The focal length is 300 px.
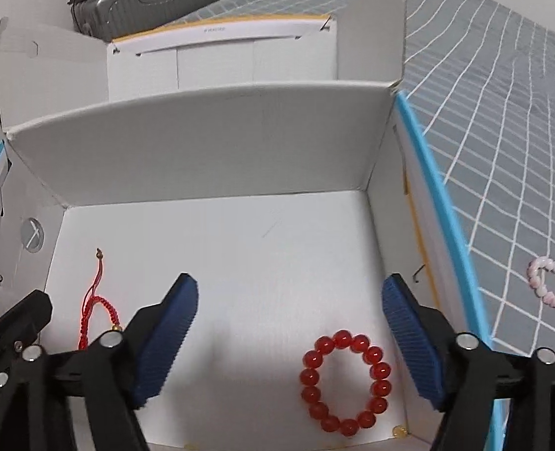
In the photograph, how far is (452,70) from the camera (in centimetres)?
44.3

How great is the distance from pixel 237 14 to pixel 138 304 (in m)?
0.66

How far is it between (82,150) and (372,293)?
267 mm

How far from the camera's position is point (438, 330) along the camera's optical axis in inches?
3.01

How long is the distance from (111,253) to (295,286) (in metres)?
0.17

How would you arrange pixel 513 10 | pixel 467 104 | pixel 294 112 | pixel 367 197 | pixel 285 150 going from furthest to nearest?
pixel 513 10, pixel 467 104, pixel 367 197, pixel 285 150, pixel 294 112

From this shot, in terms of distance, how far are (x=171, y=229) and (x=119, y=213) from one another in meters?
0.06

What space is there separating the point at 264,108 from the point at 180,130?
0.211ft

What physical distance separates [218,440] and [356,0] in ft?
1.40

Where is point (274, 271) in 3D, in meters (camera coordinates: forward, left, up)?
(0.243, 0.003, -0.037)

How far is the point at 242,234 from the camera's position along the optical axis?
260mm

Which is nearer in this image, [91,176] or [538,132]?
[91,176]

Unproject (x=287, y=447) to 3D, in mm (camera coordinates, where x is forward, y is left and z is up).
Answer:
(175, -4, -160)

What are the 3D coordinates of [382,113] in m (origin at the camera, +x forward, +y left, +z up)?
(0.195, -0.074, 0.079)

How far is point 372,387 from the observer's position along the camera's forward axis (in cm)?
19.2

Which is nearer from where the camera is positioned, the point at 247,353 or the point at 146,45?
the point at 247,353

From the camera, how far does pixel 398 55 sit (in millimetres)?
172

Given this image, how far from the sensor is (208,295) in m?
0.23

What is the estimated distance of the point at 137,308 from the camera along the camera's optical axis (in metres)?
0.23

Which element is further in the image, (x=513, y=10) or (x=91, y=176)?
(x=513, y=10)

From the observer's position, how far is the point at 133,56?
35.6cm

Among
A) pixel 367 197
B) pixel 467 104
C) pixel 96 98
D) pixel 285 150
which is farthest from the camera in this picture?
pixel 467 104

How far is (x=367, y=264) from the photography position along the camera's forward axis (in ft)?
0.79
